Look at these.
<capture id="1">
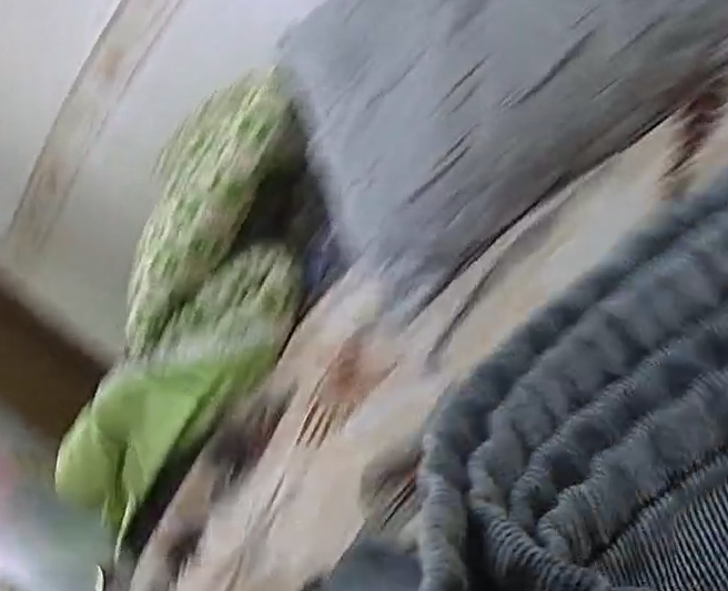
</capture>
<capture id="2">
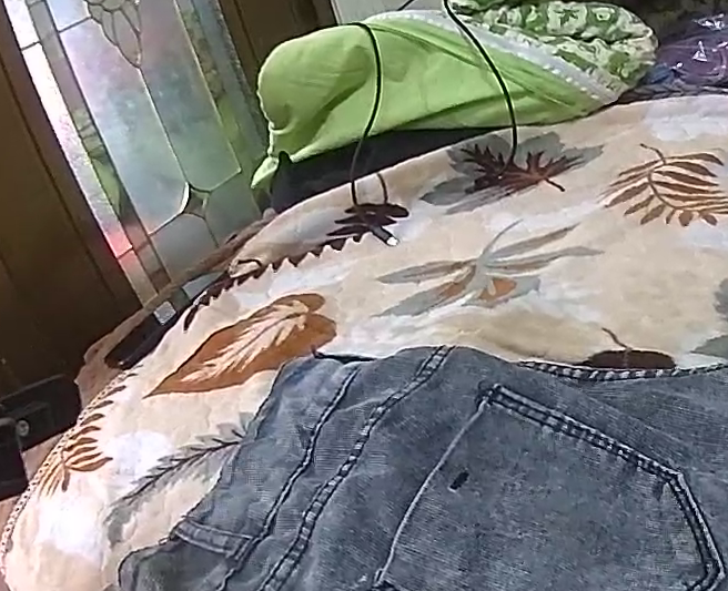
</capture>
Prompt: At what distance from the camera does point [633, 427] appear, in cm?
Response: 28 cm

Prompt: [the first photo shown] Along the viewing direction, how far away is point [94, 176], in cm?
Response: 127 cm

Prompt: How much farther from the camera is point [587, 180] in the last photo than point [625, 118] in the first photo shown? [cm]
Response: 11 cm

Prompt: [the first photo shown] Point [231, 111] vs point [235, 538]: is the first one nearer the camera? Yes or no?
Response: No

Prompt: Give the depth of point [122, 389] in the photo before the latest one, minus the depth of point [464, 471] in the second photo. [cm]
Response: 54 cm

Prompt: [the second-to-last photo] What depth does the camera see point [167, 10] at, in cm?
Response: 104 cm

